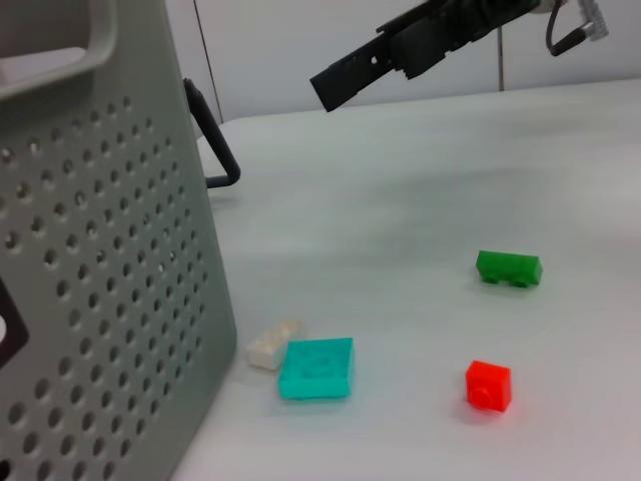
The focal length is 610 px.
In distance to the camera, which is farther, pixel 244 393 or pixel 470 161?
pixel 470 161

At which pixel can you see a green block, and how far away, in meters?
[510,267], 0.331 meters

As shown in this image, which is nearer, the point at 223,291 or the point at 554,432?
the point at 554,432

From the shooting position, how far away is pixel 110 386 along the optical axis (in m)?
0.20

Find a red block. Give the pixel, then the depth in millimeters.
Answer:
[488, 385], 248 millimeters

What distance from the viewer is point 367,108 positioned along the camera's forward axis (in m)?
0.78

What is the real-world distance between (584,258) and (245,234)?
0.24m

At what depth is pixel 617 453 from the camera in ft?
0.73

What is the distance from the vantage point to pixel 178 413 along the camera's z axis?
0.24m

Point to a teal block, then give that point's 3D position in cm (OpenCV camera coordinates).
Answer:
(317, 368), at (0.2, 5.6, 27.9)

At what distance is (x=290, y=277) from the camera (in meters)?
0.39

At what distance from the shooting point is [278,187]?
0.56 meters

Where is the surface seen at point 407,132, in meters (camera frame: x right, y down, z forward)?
(0.099, -0.120, 0.655)

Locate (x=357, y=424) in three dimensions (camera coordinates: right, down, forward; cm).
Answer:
(1.8, 7.6, 25.8)

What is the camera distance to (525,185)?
1.521 ft

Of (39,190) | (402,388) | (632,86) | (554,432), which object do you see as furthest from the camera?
(632,86)

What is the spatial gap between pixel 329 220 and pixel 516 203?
13.6 centimetres

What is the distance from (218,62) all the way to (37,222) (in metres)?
0.73

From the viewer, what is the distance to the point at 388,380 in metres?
0.28

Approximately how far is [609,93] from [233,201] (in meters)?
0.42
